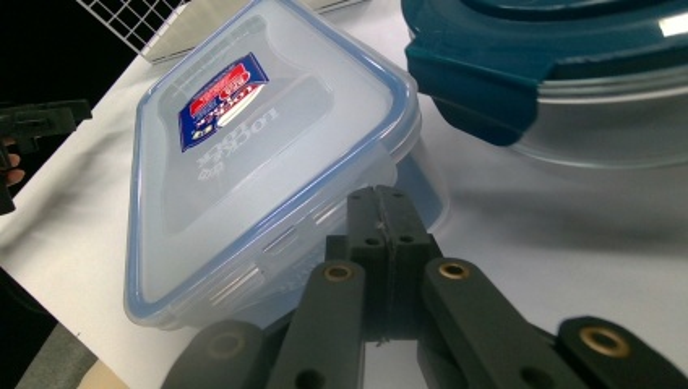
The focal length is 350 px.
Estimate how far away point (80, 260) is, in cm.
30.0
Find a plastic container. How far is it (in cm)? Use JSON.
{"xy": [552, 76], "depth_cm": 8.7}
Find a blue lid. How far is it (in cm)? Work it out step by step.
Position in the image: (494, 46)
Edge pixels: (409, 72), (641, 72)
Span in pixels = 641 - 409 = 232 px
Real span ≈ 6.4 cm
Distance = focal length × real span / span in pixels = 350 × 6.4 / 232 = 9.7 cm
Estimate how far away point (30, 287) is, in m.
0.322
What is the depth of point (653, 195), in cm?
12.1
